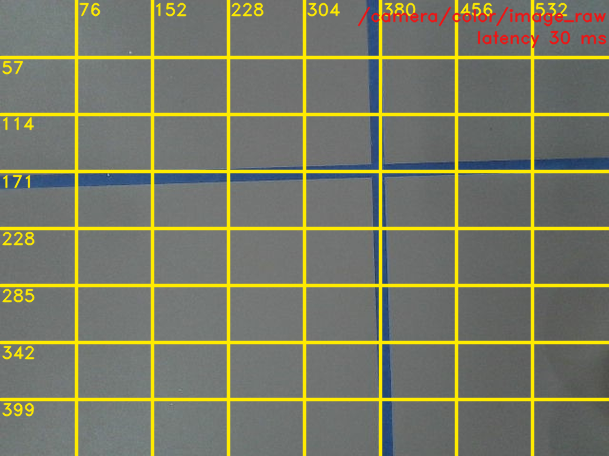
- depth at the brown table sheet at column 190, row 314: 343 mm.
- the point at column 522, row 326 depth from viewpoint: 342 mm.
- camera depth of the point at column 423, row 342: 343 mm.
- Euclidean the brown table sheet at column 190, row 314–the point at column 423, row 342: 182 mm.
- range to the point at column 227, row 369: 344 mm.
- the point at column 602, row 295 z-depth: 341 mm.
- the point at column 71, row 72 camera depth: 340 mm.
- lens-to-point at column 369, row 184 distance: 341 mm.
